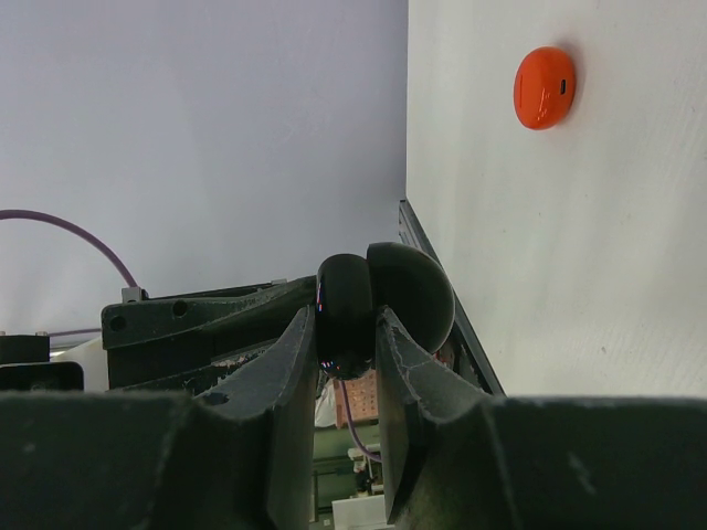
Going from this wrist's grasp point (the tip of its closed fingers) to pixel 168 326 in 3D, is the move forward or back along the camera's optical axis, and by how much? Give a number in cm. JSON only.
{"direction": "forward", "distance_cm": 4.8}

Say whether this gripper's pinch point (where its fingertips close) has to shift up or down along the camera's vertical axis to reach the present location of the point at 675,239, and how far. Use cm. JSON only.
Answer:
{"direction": "up", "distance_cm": 2.9}

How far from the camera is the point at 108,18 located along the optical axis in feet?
2.109

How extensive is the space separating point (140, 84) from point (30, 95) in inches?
7.00

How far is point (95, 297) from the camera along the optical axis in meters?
0.920

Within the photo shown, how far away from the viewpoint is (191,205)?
0.822m

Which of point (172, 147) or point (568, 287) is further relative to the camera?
point (172, 147)

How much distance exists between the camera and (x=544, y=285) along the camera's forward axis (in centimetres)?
31.7

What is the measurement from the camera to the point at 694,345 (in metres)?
0.188

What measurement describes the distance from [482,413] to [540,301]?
31.4 cm

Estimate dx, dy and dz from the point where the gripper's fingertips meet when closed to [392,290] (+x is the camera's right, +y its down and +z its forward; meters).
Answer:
(0.016, -0.008, 0.002)

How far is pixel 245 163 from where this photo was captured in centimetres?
78.7

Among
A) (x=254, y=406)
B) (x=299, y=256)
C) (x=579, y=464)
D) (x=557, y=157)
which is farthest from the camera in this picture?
(x=299, y=256)

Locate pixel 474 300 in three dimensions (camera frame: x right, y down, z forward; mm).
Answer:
(136, 39, 483)

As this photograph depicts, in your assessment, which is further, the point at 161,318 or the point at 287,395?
the point at 161,318

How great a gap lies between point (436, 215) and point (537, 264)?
28.7cm

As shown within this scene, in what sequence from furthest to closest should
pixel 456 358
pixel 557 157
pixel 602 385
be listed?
pixel 456 358
pixel 557 157
pixel 602 385

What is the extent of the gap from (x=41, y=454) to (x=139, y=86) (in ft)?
2.638

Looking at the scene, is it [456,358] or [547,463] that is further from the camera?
[456,358]

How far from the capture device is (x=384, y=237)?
90.1 centimetres

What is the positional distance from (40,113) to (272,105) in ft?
1.254

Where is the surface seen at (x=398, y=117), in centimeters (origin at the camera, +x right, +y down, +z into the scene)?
(7.9, -26.4, 76.3)

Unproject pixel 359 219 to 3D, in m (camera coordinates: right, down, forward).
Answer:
(0.012, -0.095, 0.870)

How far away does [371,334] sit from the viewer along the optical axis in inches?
5.50

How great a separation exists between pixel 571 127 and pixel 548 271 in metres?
0.100

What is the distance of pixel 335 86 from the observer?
0.726 meters

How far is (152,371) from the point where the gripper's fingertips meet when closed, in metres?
0.108
